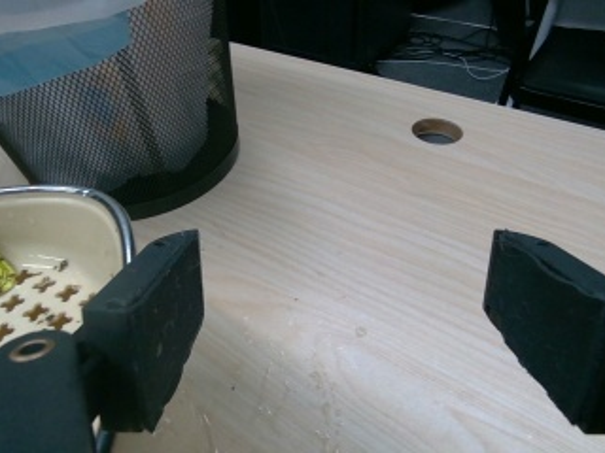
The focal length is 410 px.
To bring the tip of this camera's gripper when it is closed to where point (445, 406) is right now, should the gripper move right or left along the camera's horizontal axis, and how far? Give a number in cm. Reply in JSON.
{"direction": "right", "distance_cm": 6.5}

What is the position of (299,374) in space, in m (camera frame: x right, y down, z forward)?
(-0.002, 0.084, 0.231)

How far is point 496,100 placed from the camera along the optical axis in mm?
1639

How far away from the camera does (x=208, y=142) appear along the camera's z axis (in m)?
0.336

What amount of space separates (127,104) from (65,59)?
47mm

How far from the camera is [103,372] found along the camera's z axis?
6.6 cm

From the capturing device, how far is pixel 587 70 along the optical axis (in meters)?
0.932

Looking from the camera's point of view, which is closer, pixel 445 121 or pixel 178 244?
pixel 178 244

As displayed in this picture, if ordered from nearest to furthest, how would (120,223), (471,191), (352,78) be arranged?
1. (120,223)
2. (471,191)
3. (352,78)

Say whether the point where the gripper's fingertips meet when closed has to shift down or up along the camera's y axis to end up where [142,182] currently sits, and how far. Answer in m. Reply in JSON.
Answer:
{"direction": "up", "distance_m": 0.040}

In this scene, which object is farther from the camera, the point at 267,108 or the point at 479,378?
the point at 267,108

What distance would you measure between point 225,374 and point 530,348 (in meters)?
0.185

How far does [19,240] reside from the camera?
6.21 inches

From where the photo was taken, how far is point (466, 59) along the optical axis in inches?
75.68

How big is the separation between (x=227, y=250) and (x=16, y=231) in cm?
15.8

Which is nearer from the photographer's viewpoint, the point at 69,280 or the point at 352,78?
the point at 69,280

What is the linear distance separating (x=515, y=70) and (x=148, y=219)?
38.49 inches

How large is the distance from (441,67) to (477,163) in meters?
1.732

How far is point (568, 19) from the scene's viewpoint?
1.431m

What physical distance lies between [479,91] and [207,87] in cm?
168.2

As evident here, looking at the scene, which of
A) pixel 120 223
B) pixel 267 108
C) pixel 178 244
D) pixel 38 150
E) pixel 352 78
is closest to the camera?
pixel 178 244

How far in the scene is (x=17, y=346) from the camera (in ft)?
0.203

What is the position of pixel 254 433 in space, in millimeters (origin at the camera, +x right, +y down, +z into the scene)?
(-25, 106, 210)

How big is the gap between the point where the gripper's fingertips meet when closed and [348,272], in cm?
17.4

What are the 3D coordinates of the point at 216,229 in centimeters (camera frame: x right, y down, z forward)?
(-6.6, 0.2, 31.9)

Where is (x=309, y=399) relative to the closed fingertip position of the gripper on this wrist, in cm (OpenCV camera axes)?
(-0.7, 8.7, 10.9)

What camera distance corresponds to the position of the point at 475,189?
1.117ft
